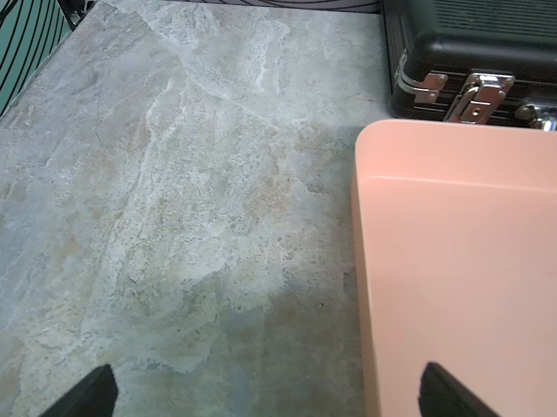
Comparing pixel <433, 294> with pixel <231, 87>, the object at greater depth is pixel <231, 87>.
The Euclidean distance from pixel <386, 263> to pixel <249, 274> measures 8.2cm.
Along the camera's viewing axis, pixel <249, 274> is 18.0cm out.
The Euclidean distance from pixel <231, 87> to pixel <277, 124> measures 6.0cm.
In camera coordinates, pixel <386, 263> has a depth of 18.6cm.
Of the two, pixel <277, 124> and pixel <95, 288>, the farther is pixel <277, 124>.
The distance between the lens and pixel <26, 343> is 15.6cm.
The estimated distance from pixel <433, 294> to pixel <26, 343> is 22.1cm.
